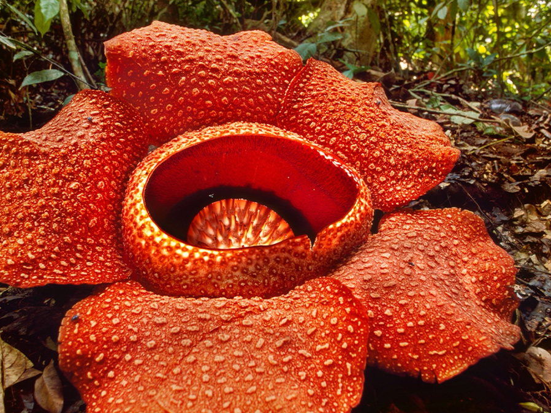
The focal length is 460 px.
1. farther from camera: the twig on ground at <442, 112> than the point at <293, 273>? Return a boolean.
True
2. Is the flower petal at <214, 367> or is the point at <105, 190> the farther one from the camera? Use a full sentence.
Of the two, the flower petal at <214, 367> and the point at <105, 190>, the farther is the point at <105, 190>.
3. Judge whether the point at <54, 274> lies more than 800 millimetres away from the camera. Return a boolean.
False
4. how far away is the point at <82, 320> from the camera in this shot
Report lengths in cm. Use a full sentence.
From the lens, the point at <82, 320> is about 52.5 centimetres away.
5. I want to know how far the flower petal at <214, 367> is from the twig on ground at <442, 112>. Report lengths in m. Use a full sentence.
The actual distance between the flower petal at <214, 367> and the twig on ground at <442, 112> is close to 1.019 metres.
